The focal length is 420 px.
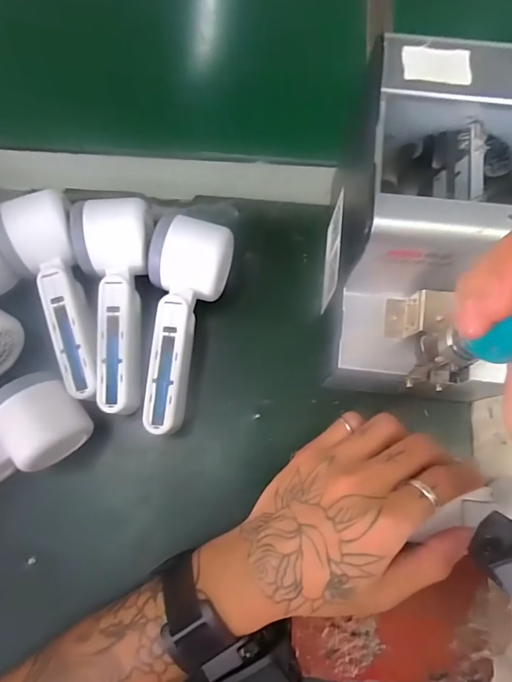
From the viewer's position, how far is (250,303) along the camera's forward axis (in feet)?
1.201

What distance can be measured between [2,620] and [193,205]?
0.494 m

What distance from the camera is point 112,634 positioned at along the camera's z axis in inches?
9.08

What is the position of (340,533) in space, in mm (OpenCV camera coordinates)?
(46, 105, 220)

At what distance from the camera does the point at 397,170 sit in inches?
12.42

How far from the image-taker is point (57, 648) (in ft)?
0.776

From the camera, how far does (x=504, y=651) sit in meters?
0.284

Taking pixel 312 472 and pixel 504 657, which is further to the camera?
pixel 504 657

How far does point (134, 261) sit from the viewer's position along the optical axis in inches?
13.00

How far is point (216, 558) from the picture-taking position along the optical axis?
0.810 ft

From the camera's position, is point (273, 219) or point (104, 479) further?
point (273, 219)

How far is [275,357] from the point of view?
36.4 cm

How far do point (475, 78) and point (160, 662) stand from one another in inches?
14.41

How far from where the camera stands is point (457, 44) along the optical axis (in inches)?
9.66

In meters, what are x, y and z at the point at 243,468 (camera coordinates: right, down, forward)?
(-0.011, 0.107, 0.340)

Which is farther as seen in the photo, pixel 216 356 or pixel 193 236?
pixel 216 356

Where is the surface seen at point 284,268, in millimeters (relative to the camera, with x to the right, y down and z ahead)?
(24, -61, 372)

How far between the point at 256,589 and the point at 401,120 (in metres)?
0.283

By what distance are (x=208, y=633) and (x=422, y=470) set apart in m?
0.154

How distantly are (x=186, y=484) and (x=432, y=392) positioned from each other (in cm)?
19.7

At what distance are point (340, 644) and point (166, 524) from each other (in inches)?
5.85
